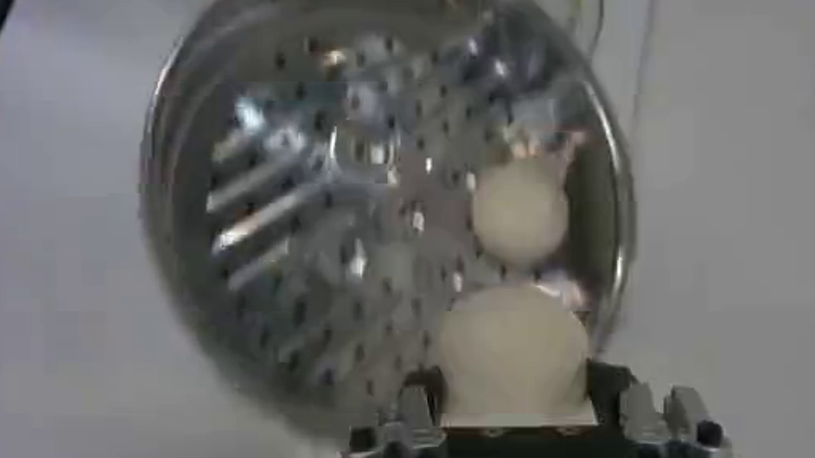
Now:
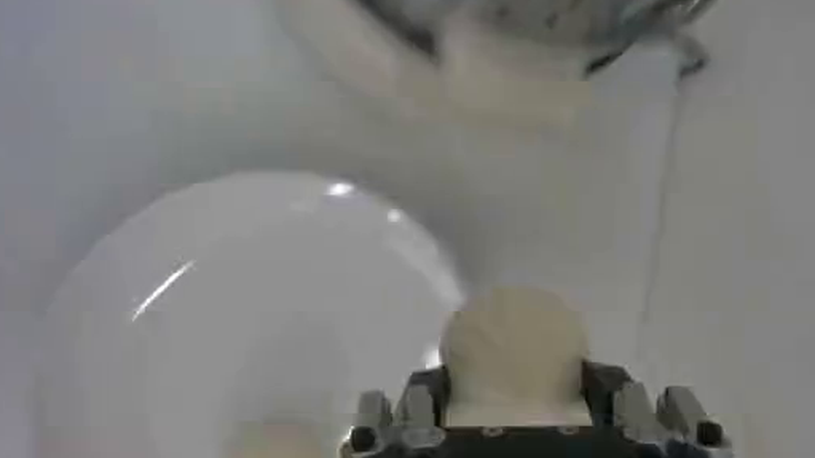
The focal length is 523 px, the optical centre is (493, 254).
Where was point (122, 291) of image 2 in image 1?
out of view
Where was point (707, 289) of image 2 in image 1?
out of view
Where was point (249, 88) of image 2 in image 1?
[169, 383]
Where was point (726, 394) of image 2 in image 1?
out of view
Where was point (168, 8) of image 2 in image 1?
[95, 316]
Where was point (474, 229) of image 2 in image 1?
out of view
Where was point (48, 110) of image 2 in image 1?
out of view
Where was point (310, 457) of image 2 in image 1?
out of view
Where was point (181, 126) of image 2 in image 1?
[94, 430]
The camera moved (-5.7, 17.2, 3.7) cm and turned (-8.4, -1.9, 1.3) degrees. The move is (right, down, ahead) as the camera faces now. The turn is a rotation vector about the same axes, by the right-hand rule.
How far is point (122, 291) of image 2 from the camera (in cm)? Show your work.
Match in image 1: out of view, so can't triangulate
Estimated depth ≈ 34.7 cm
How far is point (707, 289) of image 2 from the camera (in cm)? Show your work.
Match in image 1: out of view, so can't triangulate
Estimated depth ≈ 48.5 cm
